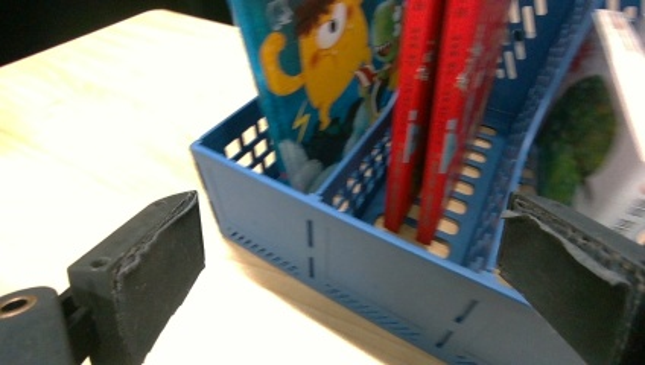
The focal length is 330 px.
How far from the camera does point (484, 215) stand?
0.770ft

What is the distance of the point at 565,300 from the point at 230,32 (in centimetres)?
55.9

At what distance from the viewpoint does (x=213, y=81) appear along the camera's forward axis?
1.364 feet

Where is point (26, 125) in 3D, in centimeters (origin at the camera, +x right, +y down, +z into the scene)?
(-31.8, -6.2, 35.4)

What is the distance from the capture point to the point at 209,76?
1.391ft

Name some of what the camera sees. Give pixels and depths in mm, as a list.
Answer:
- red books (437,114): 169 mm

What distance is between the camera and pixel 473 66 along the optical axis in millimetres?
168

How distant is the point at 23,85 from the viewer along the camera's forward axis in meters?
0.412

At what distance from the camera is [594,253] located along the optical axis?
0.208 feet

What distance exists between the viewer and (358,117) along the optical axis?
0.273 meters

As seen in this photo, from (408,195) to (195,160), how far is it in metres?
0.144

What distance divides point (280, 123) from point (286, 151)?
0.066 ft

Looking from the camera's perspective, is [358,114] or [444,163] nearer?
[444,163]

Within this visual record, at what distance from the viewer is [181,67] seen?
0.441 metres

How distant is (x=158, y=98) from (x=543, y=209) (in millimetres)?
412

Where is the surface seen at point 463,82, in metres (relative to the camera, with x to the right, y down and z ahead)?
(0.067, -0.047, 0.155)

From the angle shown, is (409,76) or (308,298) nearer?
(409,76)

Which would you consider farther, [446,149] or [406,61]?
[446,149]
